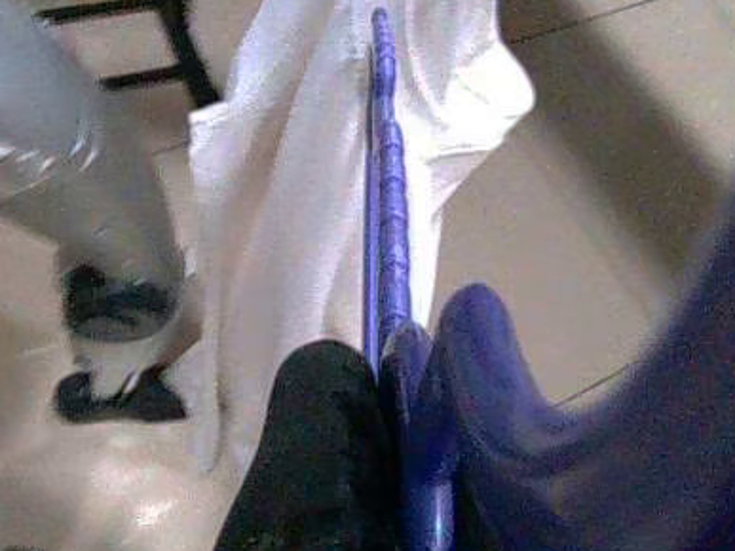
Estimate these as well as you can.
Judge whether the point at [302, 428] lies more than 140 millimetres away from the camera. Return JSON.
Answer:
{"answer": false}
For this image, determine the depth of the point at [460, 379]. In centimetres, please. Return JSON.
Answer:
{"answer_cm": 7.0}
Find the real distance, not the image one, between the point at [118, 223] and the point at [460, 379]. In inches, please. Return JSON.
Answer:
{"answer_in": 16.6}
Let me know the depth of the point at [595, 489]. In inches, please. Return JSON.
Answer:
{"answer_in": 2.5}
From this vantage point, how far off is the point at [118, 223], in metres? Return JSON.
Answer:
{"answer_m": 0.459}
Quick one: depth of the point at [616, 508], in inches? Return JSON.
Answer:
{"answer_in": 2.4}
